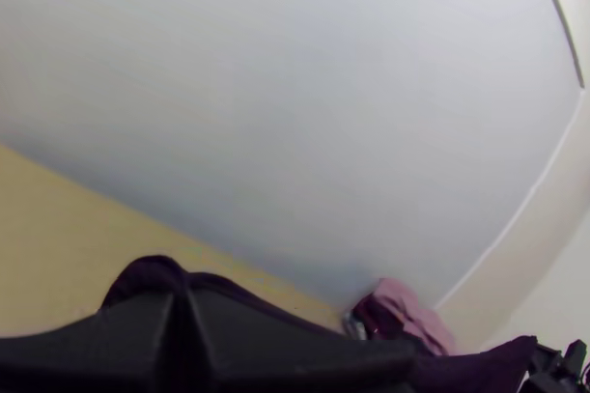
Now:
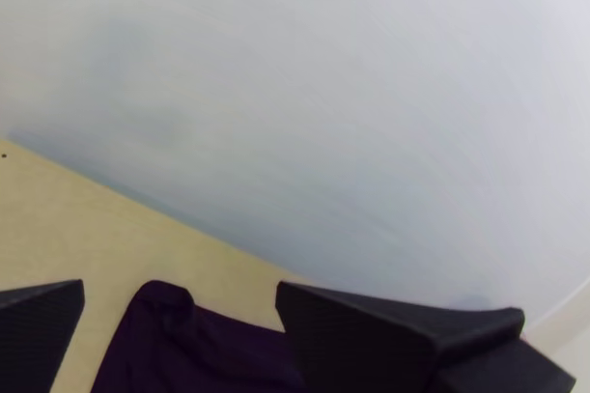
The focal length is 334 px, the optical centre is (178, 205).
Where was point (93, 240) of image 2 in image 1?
[52, 199]
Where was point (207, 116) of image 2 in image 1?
[123, 128]
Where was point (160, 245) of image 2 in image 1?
[93, 207]
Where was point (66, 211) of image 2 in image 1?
[35, 182]
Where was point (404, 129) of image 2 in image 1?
[250, 130]
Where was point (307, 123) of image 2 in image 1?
[184, 130]
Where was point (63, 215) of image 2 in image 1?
[33, 184]
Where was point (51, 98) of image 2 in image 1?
[27, 117]
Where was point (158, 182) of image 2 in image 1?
[92, 176]
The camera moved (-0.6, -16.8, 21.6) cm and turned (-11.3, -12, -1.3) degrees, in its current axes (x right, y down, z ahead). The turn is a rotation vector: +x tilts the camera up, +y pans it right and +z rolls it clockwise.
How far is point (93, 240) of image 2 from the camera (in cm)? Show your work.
Same point in image 1: (52, 199)
Lens distortion: too large to triangulate
Depth by eye ≈ 36.5 cm
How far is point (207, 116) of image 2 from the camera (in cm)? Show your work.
Same point in image 1: (123, 128)
Lens distortion: small
With the camera's turn undone = (123, 128) rotated by (11.3, 12, 1.3) degrees = (195, 55)
Shift in y = 55 - 116 = -61 px
Pixels from centre = 55 - 205 = -150 px
Depth = (focal length * move down - pixels from centre * move ahead) / shift = (334 * (-16.8) - (-150) * 21.6) / (-61) = (-5611.2 - (-3240)) / (-61) = -2371.2 / (-61) = 38.9 cm
